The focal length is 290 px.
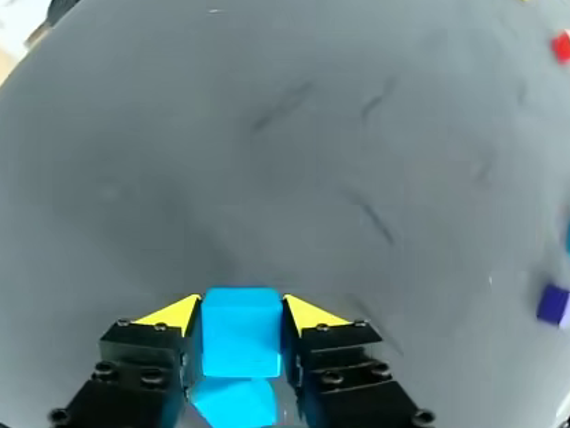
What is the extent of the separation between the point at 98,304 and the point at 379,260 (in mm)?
161

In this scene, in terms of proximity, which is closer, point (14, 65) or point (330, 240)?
point (330, 240)

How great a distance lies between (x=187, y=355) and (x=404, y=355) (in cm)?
13.3

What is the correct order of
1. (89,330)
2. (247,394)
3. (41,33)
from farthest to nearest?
(41,33), (89,330), (247,394)

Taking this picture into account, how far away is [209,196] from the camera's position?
144 millimetres

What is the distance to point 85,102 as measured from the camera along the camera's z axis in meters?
0.138

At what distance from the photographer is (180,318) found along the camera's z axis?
8.7 centimetres

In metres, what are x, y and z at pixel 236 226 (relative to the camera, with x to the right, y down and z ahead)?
(-0.024, 0.006, 0.144)

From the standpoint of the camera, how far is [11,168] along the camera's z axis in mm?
132

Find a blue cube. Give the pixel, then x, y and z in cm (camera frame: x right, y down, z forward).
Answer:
[242,332], at (-1.5, 4.5, 10.2)

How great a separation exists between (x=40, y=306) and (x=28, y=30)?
4.637 feet

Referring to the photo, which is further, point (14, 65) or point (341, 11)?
point (14, 65)

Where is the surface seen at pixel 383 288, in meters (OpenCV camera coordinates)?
(0.055, 0.041, 0.150)

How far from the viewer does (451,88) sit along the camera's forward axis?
0.513 ft

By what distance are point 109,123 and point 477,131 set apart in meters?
0.233

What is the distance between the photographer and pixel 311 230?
0.147 metres

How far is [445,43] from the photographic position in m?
0.158

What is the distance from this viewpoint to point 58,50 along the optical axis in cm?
13.6
